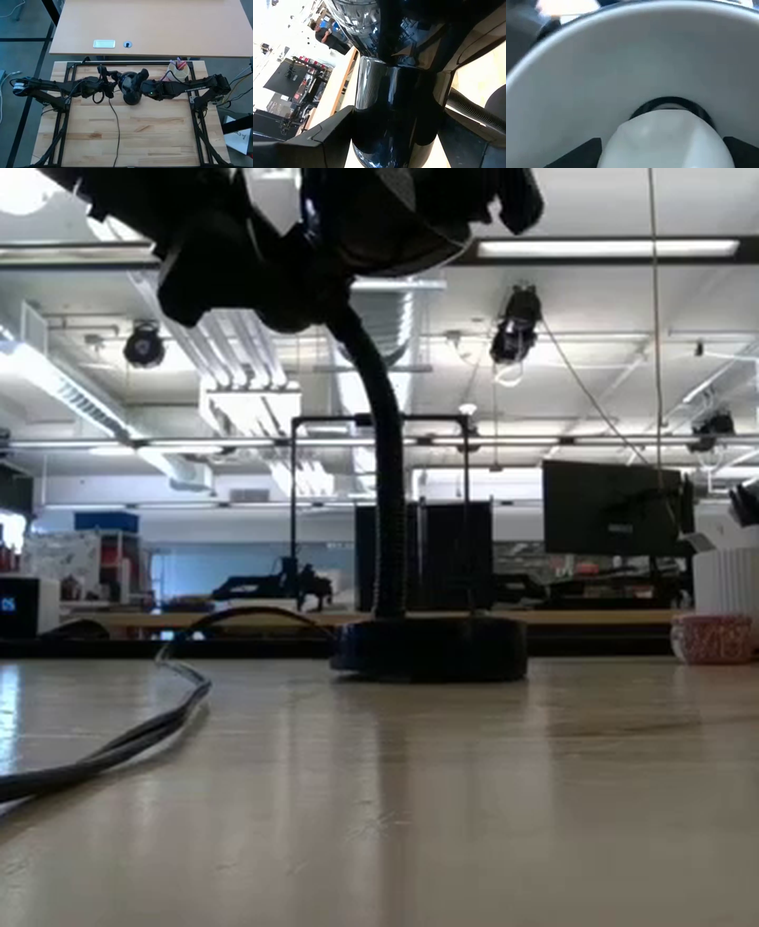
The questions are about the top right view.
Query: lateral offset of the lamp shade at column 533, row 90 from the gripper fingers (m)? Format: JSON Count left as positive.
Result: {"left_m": 0.054}
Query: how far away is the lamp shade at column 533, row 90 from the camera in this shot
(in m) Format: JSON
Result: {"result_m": 0.083}
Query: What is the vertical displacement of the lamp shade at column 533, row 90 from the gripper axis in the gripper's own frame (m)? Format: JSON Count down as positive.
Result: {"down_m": -0.034}
